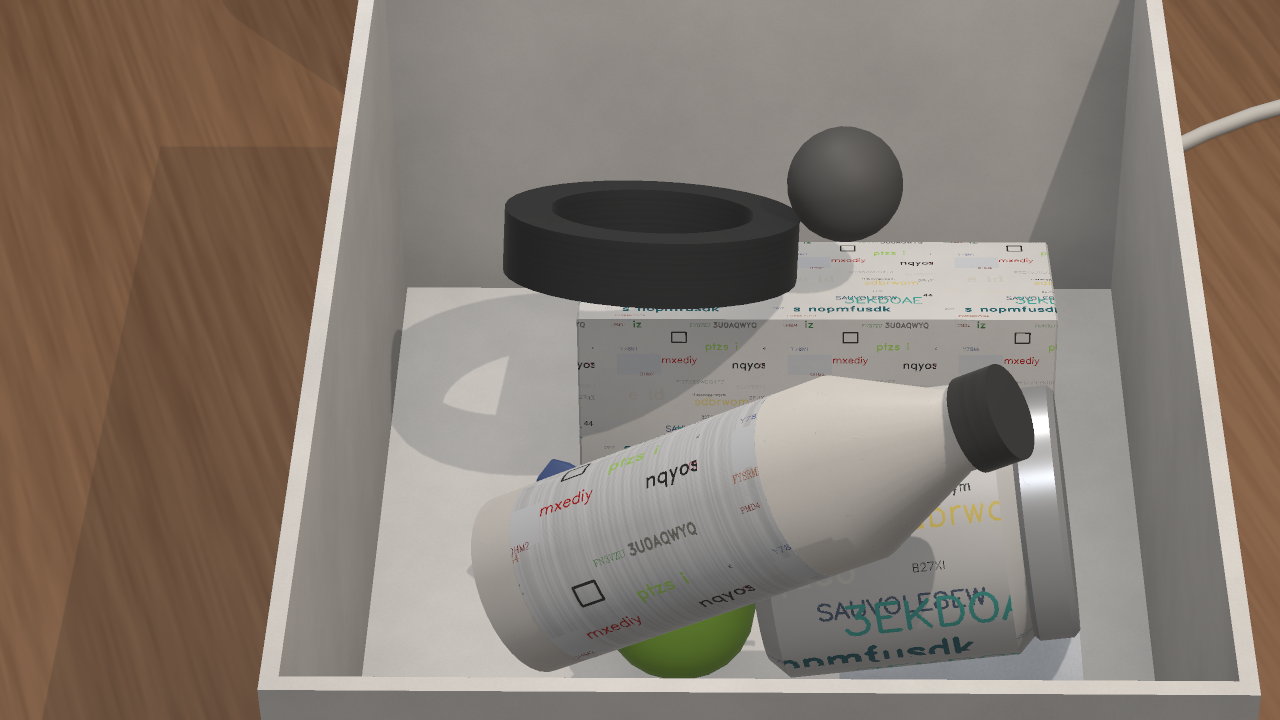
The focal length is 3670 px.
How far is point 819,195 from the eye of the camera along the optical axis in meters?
1.341

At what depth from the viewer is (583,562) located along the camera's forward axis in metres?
1.131

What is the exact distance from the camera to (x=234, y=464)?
56.49 inches

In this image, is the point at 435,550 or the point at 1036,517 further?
the point at 435,550

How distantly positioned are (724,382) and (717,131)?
0.122 metres

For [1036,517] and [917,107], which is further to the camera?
[917,107]

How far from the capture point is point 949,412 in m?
1.087

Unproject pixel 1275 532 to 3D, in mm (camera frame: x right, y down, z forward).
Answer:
(241, 65, 1394)

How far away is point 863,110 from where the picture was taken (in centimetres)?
144.6

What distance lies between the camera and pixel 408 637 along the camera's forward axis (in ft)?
4.448

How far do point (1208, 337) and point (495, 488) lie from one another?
319 millimetres

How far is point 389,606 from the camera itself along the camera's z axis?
1.368 meters

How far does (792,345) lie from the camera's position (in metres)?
1.376

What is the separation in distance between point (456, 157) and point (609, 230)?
15.4 cm

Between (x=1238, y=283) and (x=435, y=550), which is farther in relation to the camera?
(x=1238, y=283)

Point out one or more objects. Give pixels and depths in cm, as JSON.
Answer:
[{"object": "ball", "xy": [845, 184], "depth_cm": 133.8}]

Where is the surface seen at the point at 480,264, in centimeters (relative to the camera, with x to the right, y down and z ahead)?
(-6.5, -3.9, 150.2)

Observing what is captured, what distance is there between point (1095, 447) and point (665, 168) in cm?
20.4
